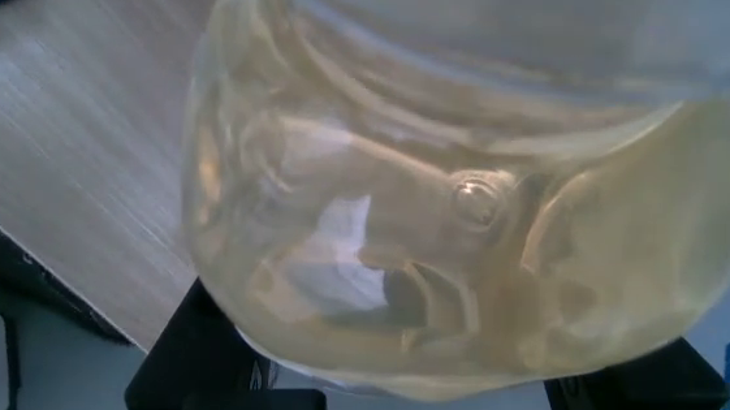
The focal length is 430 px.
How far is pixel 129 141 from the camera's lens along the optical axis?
41.5 cm

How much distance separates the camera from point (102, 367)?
3.010ft

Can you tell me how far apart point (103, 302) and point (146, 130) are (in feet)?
0.564

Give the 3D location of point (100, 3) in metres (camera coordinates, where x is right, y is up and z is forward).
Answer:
(-0.271, 0.207, 0.428)

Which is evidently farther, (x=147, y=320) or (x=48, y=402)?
(x=48, y=402)

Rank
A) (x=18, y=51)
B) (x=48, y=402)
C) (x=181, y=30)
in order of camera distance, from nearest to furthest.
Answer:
1. (x=18, y=51)
2. (x=181, y=30)
3. (x=48, y=402)

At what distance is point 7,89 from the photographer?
36.6cm

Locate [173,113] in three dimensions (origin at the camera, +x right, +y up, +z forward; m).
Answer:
(-0.202, 0.097, 0.446)

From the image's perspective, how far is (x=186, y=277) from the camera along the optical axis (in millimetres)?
417

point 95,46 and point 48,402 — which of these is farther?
point 48,402

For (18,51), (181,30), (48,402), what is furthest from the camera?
(48,402)

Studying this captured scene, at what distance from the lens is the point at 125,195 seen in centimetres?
40.2

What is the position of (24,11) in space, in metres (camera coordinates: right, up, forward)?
(-0.317, 0.180, 0.386)

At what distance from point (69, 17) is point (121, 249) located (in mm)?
234

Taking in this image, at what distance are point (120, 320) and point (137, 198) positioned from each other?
0.378ft

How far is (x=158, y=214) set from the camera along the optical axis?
415 mm

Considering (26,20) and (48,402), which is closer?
(26,20)

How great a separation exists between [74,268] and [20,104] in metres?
0.154

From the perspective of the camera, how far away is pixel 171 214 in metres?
0.422

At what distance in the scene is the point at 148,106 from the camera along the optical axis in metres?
0.433

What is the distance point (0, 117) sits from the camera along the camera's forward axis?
359 millimetres

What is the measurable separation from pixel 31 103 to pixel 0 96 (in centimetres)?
2.2

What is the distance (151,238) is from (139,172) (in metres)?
0.067
